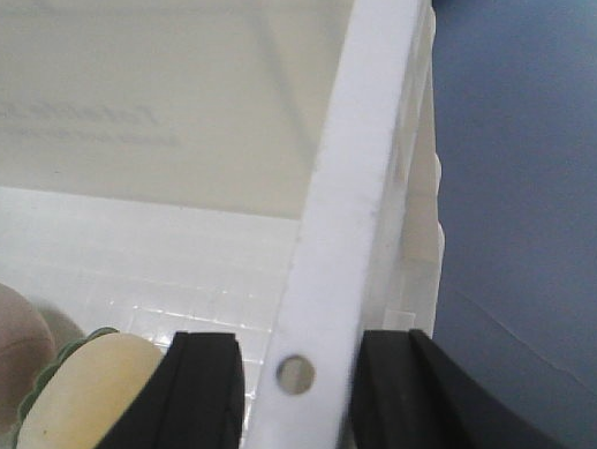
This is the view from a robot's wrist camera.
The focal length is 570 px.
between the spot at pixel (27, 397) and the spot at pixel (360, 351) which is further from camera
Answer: spot at pixel (27, 397)
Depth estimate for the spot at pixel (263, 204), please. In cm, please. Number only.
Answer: 35.2
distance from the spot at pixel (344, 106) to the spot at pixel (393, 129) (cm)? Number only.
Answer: 1.1
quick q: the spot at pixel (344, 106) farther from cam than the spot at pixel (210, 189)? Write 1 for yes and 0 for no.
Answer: 0
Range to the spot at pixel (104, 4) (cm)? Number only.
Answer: 22.7
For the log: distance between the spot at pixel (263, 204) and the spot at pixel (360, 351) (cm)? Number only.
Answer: 25.8
